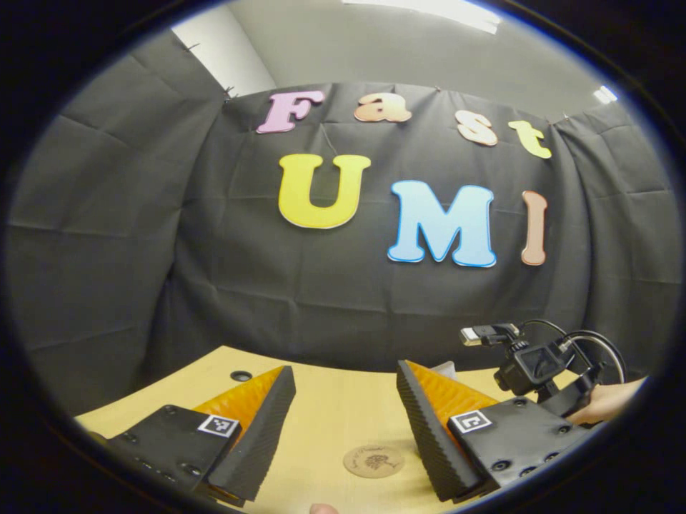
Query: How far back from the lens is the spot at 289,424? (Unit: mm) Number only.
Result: 323
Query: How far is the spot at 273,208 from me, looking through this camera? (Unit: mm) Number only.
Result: 874
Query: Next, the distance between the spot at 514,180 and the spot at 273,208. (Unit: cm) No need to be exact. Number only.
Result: 108
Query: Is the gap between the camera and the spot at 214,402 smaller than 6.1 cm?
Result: No
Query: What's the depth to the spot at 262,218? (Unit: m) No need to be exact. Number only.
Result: 0.87
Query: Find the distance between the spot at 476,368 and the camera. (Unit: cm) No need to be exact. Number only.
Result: 71
